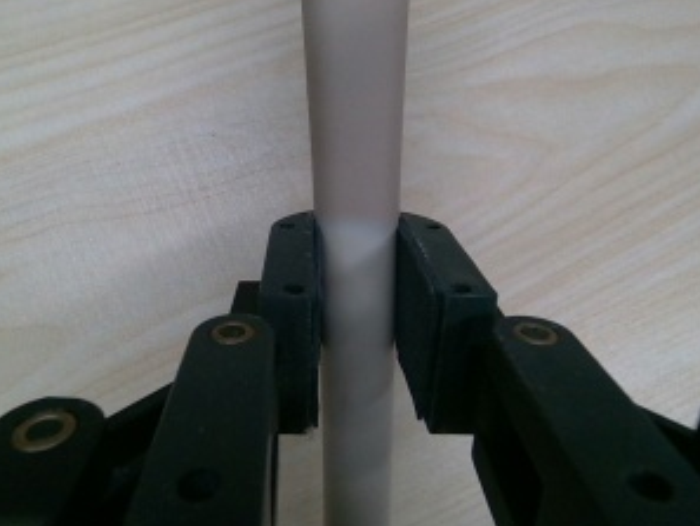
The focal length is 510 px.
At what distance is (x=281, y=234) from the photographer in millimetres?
96

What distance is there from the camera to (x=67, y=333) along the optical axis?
0.417 feet

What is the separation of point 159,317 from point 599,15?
159mm

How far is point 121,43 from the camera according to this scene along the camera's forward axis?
0.144 m

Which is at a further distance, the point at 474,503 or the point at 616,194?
the point at 616,194

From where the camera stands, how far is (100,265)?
131 mm

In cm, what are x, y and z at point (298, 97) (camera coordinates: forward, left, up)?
(14.6, 1.5, 4.8)

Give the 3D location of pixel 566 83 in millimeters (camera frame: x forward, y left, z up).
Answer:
(155, -64, 53)

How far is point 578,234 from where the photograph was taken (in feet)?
0.477

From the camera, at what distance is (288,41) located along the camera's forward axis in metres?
0.149

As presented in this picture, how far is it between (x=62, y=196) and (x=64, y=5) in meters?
0.060

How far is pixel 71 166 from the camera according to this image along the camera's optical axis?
0.136 metres

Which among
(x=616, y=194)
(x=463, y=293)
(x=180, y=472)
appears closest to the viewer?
(x=180, y=472)

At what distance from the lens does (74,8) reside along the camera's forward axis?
0.144 m

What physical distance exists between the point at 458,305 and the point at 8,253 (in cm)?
11.9

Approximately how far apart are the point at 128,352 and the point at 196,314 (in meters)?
0.020

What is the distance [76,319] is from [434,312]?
9.6 centimetres

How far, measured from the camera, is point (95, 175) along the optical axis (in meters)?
0.136

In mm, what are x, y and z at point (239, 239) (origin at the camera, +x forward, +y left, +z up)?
(136, 30, 6)

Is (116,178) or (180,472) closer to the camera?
(180,472)

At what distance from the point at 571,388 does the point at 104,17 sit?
15.5cm

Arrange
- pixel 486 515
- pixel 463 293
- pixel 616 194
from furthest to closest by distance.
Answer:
pixel 616 194 → pixel 486 515 → pixel 463 293

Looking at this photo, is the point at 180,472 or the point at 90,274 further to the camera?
the point at 90,274
